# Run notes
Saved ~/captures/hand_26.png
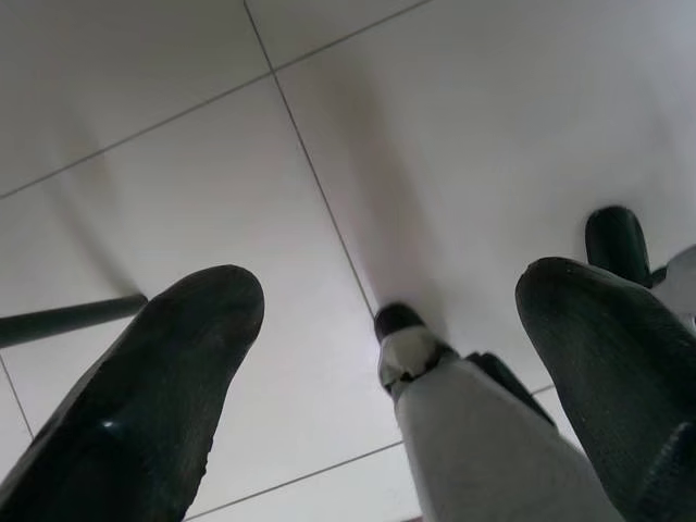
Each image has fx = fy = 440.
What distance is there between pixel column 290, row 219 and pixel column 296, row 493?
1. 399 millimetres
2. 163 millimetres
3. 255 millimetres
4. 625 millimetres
1
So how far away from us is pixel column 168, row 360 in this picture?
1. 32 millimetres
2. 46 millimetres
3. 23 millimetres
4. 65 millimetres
4
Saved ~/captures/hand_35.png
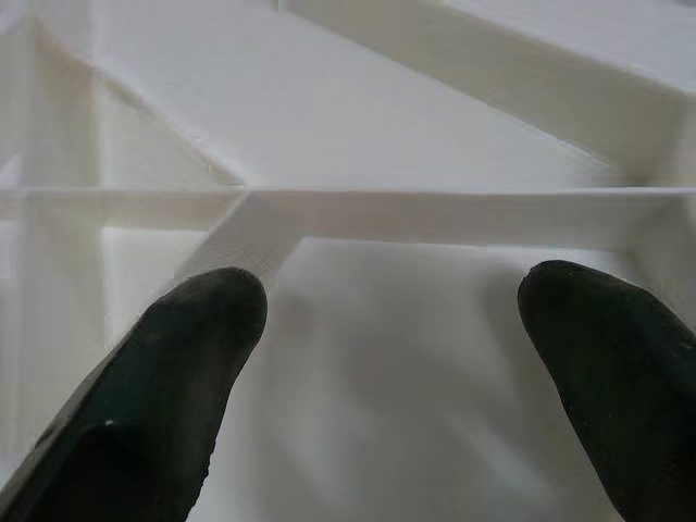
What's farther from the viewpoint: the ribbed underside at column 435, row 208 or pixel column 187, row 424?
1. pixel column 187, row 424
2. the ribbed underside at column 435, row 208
2
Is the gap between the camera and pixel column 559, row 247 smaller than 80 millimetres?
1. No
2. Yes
1
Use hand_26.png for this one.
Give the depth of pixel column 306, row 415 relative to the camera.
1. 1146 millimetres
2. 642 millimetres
2
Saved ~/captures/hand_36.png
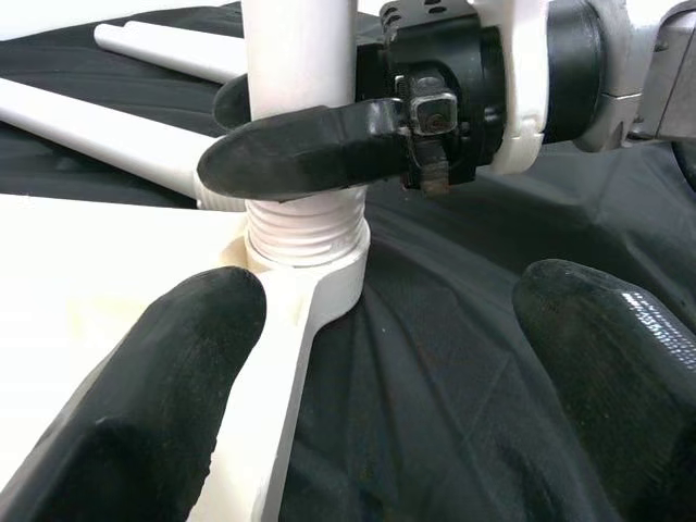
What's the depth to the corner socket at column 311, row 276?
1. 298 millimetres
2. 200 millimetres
2
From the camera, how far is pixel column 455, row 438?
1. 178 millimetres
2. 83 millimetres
1
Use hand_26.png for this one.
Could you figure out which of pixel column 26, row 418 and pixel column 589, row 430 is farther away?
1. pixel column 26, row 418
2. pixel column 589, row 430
1
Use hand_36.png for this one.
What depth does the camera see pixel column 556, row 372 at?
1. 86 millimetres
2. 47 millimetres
1
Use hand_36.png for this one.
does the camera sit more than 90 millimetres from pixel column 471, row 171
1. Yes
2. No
1
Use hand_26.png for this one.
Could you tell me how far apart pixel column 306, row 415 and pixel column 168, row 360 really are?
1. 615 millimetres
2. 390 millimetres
1
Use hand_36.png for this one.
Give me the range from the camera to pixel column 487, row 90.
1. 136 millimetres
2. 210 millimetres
1
